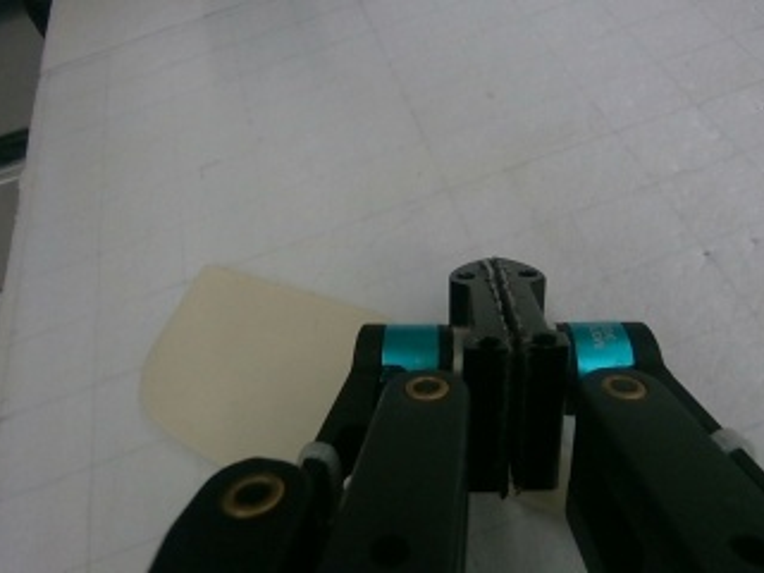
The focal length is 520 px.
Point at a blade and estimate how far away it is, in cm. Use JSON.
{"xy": [247, 356], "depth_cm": 11.8}
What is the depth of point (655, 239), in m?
0.119
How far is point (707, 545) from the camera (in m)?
0.042
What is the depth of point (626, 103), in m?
0.142
